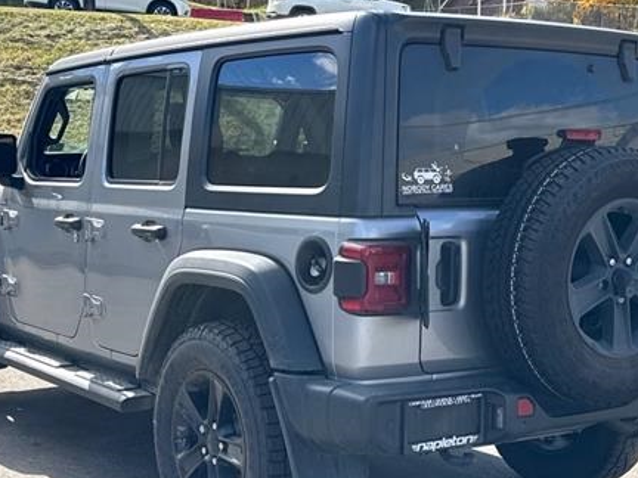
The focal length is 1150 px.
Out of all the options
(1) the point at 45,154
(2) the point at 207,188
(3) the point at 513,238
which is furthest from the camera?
(1) the point at 45,154

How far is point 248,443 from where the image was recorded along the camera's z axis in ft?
14.0

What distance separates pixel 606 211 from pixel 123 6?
3137 cm

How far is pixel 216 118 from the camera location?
15.8ft

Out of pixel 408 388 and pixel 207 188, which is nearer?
pixel 408 388

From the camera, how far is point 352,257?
395cm

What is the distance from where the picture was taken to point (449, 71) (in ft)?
14.0

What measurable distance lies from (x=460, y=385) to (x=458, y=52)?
1.22 meters

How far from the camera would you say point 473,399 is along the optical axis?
4021mm

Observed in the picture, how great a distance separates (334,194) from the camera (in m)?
4.10

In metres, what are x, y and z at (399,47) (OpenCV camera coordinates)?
(0.29, -0.69, 4.14)

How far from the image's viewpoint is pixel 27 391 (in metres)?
7.58

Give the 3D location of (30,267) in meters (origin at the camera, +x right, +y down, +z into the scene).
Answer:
(-1.55, 0.15, 6.13)

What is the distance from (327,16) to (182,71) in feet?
3.19

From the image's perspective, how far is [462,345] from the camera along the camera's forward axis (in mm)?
4156

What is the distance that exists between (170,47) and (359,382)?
197cm

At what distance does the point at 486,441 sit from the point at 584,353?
466mm

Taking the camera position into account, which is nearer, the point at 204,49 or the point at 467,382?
the point at 467,382

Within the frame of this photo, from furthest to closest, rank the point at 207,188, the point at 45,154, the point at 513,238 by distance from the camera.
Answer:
the point at 45,154 → the point at 207,188 → the point at 513,238

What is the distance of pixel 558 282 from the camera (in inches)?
154

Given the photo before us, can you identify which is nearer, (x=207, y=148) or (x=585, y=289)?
(x=585, y=289)

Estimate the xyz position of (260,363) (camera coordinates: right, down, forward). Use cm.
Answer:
(-22, 47, 431)

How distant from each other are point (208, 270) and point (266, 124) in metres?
0.63
